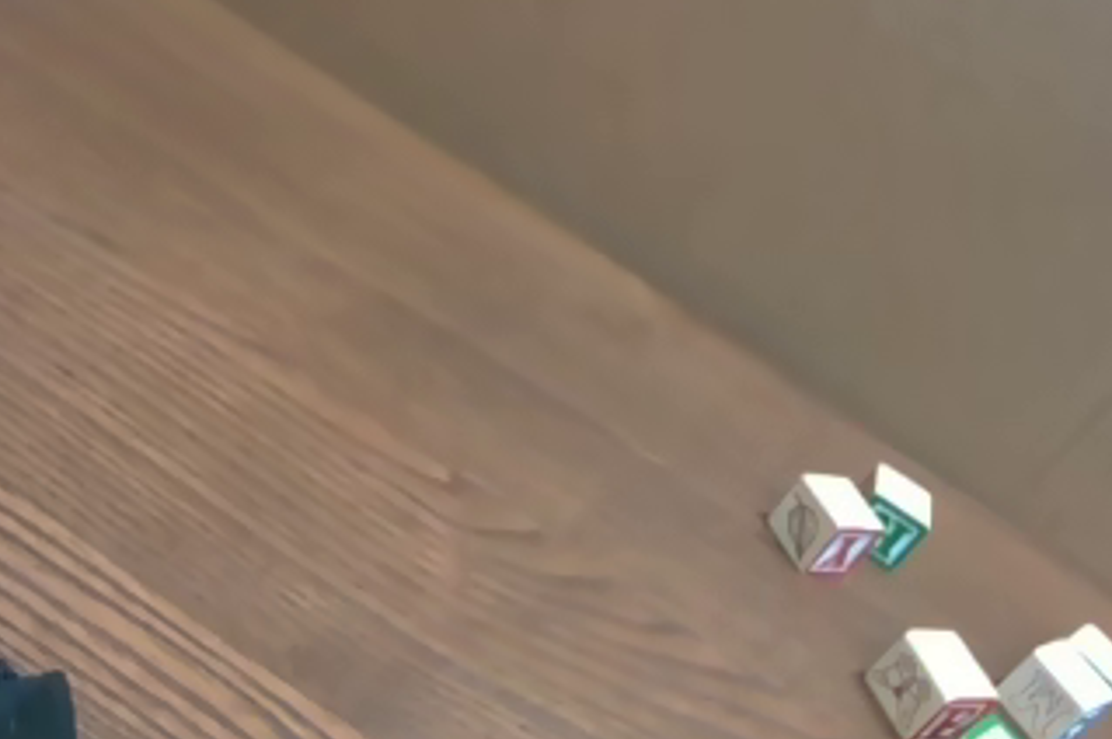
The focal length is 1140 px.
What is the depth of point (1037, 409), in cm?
61.1
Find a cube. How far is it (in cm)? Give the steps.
Position in the image: (928, 684)
Opposite edges: (889, 717), (970, 656)
Span in the image = √((970 - 889)² + (717 - 656)²) = 101 px
Actual span ≈ 3.8 cm
Depth = focal length · actual span / span in the image = 1140 · 3.8 / 101 = 42.9 cm
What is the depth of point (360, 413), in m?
0.411
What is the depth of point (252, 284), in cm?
44.1
